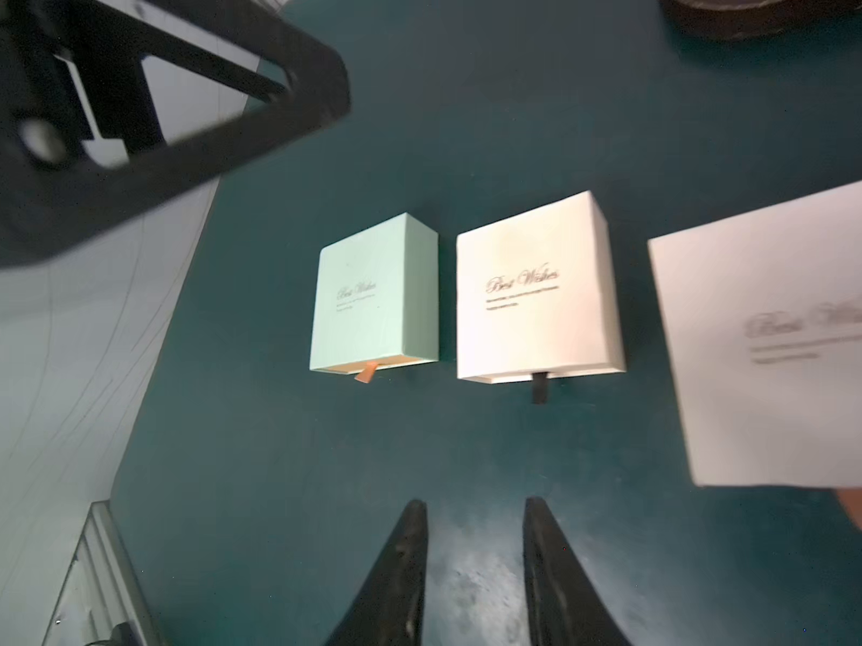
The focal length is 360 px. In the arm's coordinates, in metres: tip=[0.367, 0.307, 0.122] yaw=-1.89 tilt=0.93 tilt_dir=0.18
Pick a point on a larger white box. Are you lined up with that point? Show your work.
Larger white box: at (818, 294)
Where the gripper would land if lowered straight down: (477, 529)
Gap right in the picture ≈ 0.094 m
Gap up in the picture ≈ 0.068 m
Picture right, in the arm's axes = (cos(yaw), sin(yaw)) = (cos(-1.89), sin(-1.89)) = (-0.314, -0.949)
Picture up, in the arm's axes = (-sin(yaw), cos(yaw)) = (0.949, -0.314)
Move = gap right · picture right + gap up · picture up = 0.094 · (-0.314, -0.949) + 0.068 · (0.949, -0.314) = (0.035, -0.111) m
Goal = tip + move = (0.367, 0.307) + (0.035, -0.111) = (0.402, 0.196) m
Length of the move = √(0.035² + (-0.111)²) = 0.116 m
Lined up (within 0.02 m)? 0.116 ≥ 0.02, so no
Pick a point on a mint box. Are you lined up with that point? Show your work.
Mint box: at (376, 306)
Where the gripper would land if lowered straight down: (477, 529)
Gap right in the picture ≈ -0.117 m
Gap up in the picture ≈ 0.102 m
Picture right, in the arm's axes = (cos(yaw), sin(yaw)) = (cos(-1.89), sin(-1.89)) = (-0.314, -0.949)
Picture up, in the arm's axes = (-sin(yaw), cos(yaw)) = (0.949, -0.314)
Move = gap right · picture right + gap up · picture up = -0.117 · (-0.314, -0.949) + 0.102 · (0.949, -0.314) = (0.134, 0.079) m
Goal = tip + move = (0.367, 0.307) + (0.134, 0.079) = (0.501, 0.386) m
Length of the move = √(0.134² + 0.079²) = 0.156 m
Lined up (within 0.02 m)? 0.156 ≥ 0.02, so no
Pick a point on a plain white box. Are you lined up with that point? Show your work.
Plain white box: at (538, 313)
Where the gripper would land if lowered straight down: (477, 529)
Gap right in the picture ≈ -0.006 m, after correcting for the viewing angle (in raw pixels, the point is right of the landing spot)
Gap up in the picture ≈ 0.079 m
Picture right, in the arm's axes = (cos(yaw), sin(yaw)) = (cos(-1.89), sin(-1.89)) = (-0.314, -0.949)
Picture up, in the arm's axes = (-sin(yaw), cos(yaw)) = (0.949, -0.314)
Move = gap right · picture right + gap up · picture up = -0.006 · (-0.314, -0.949) + 0.079 · (0.949, -0.314) = (0.077, -0.019) m
Goal = tip + move = (0.367, 0.307) + (0.077, -0.019) = (0.444, 0.288) m
Length of the move = √(0.077² + (-0.019)²) = 0.079 m
Lined up (within 0.02 m)? 0.079 ≥ 0.02, so no
